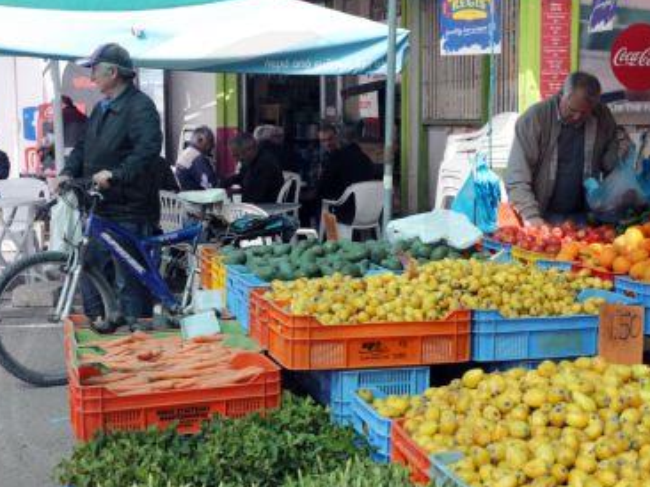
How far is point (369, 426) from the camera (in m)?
3.672
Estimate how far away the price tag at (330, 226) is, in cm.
699.6
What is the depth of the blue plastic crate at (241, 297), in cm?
537.9
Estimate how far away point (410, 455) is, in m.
3.284
